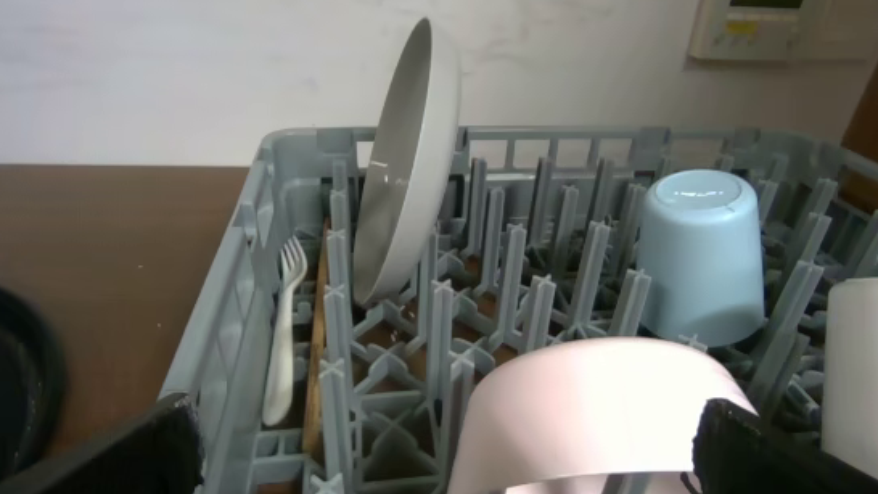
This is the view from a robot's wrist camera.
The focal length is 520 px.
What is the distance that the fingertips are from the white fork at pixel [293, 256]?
roughly 31.3cm
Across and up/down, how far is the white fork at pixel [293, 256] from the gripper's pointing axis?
left 11.6cm, down 10.6cm
